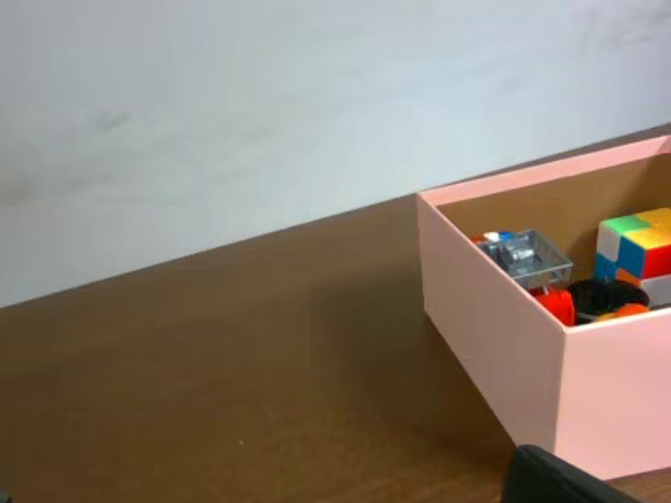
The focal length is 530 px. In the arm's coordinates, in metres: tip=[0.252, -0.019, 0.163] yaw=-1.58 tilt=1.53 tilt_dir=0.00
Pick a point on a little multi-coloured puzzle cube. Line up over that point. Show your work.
Little multi-coloured puzzle cube: at (657, 247)
Going straight down, the gripper lands: below the picture
Error right in the picture ≈ 0.248 m
Error up in the picture ≈ 0.251 m
Picture right, in the arm's axes = (cos(yaw), sin(yaw)) = (cos(-1.58), sin(-1.58)) = (-0.009, -1.000)
Picture up, in the arm's axes = (-sin(yaw), cos(yaw)) = (1.000, -0.009)
Move = error right × picture right + error up × picture up = 0.248 × (-0.009, -1.000) + 0.251 × (1.000, -0.009) = (0.249, -0.250) m
Target = tip + move = (0.252, -0.019) + (0.249, -0.250) = (0.501, -0.269) m
Length of the move = √(0.249² + (-0.250)²) = 0.353 m
Lined up to begin with (within 0.02 m)? 0.353 ≥ 0.02, so no
